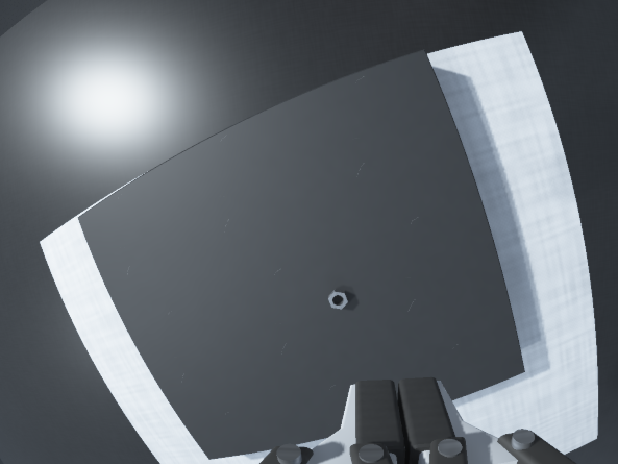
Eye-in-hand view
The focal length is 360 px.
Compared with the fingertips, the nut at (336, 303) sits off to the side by 21 millimetres left.
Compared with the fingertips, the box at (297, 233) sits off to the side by 42 millimetres left.
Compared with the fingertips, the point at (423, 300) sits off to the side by 29 millimetres right.
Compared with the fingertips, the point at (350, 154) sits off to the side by 12 millimetres left.
